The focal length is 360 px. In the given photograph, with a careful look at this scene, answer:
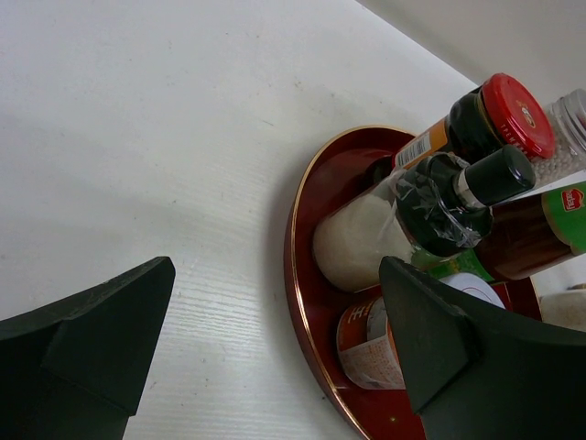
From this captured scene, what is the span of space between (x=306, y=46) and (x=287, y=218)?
210 mm

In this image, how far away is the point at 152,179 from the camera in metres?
0.232

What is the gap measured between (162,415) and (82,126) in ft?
0.580

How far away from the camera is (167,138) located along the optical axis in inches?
9.78

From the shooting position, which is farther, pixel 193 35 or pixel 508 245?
pixel 193 35

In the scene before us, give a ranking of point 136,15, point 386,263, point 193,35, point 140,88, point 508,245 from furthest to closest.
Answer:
point 193,35 → point 136,15 → point 140,88 → point 508,245 → point 386,263

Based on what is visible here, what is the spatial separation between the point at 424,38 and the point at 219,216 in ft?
1.595

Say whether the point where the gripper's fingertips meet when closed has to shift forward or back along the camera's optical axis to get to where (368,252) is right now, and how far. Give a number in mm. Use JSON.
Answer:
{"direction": "forward", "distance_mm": 79}

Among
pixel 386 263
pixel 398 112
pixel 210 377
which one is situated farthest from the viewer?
pixel 398 112

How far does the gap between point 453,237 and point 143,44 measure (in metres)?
0.257

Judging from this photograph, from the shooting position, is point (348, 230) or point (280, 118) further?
point (280, 118)

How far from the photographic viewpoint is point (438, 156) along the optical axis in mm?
201

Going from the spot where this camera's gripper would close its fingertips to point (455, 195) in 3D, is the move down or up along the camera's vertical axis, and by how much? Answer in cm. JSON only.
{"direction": "up", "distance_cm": 3.2}

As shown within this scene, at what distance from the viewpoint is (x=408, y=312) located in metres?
0.115

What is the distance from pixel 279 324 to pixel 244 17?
0.943ft

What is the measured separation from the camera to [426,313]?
10.0 cm

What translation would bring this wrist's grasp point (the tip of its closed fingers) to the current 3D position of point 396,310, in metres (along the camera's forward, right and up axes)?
(-0.020, 0.045, -0.014)

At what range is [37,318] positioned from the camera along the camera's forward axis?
0.271 feet

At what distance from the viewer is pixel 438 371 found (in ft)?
0.305

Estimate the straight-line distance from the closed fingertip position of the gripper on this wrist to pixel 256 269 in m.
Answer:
0.099

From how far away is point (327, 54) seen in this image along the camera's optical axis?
38.9 cm

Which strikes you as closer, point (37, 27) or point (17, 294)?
point (17, 294)

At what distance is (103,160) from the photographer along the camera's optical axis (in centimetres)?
22.0

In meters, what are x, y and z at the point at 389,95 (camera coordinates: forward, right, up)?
(0.422, 0.123, 0.153)

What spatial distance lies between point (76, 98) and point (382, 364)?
25.2 cm

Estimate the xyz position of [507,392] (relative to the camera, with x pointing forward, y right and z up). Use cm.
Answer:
(6.4, 4.0, -3.0)

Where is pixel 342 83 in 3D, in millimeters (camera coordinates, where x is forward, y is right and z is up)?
(382, 61, 151)
